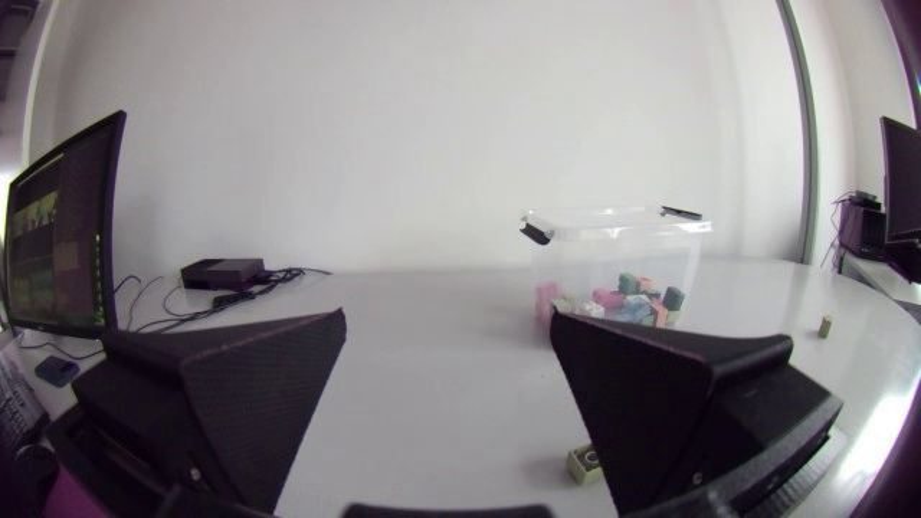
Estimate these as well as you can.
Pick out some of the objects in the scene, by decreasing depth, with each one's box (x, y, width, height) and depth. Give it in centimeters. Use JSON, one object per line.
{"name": "black cable", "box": [135, 268, 197, 66], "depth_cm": 76.1}
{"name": "pink block", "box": [537, 282, 26, 20], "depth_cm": 44.8}
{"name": "pink block", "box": [650, 298, 18, 29], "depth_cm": 41.2}
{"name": "green block", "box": [662, 286, 23, 25], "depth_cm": 40.9}
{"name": "pink block", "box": [593, 288, 30, 21], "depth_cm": 39.7}
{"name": "green block", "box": [619, 273, 20, 22], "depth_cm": 39.0}
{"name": "clear plastic storage box", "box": [521, 206, 191, 121], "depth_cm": 37.9}

